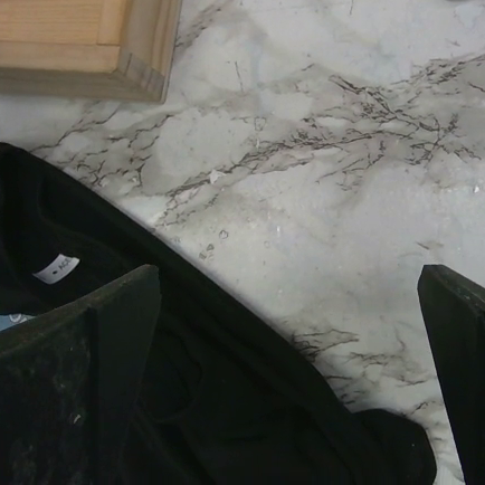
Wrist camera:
How big is the gap between the gripper tips and the white label near [63, 266]? No need to be exact. Tell me briefly. About 191mm.
